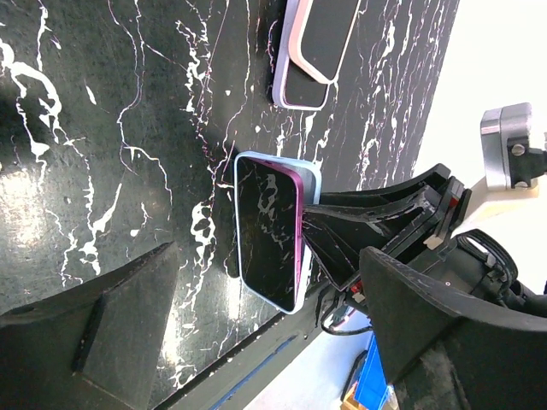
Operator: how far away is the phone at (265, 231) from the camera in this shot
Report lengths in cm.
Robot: That's 29.2 cm.
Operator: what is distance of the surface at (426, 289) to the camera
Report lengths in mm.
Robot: Its depth is about 91 mm.
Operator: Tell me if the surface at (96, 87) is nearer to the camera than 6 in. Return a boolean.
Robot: false
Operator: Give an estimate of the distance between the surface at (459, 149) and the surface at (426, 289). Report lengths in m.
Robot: Just about 0.720 m.
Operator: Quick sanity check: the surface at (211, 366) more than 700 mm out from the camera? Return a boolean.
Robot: false
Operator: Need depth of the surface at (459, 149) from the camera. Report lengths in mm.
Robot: The depth is 702 mm.
